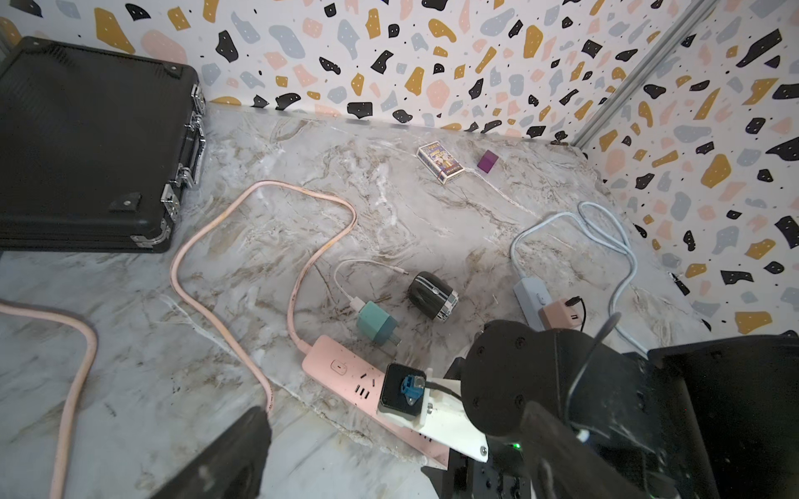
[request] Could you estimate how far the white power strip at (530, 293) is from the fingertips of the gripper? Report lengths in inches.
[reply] 16.3
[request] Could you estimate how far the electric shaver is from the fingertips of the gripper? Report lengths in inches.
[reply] 11.7
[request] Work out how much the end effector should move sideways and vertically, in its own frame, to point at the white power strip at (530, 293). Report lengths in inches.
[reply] right by 8.6, down by 6.3
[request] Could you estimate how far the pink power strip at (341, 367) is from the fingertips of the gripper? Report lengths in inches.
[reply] 9.4
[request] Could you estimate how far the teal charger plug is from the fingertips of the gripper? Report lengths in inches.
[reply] 9.7
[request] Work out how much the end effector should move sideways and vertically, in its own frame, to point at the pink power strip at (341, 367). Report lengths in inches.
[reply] left by 2.3, down by 6.2
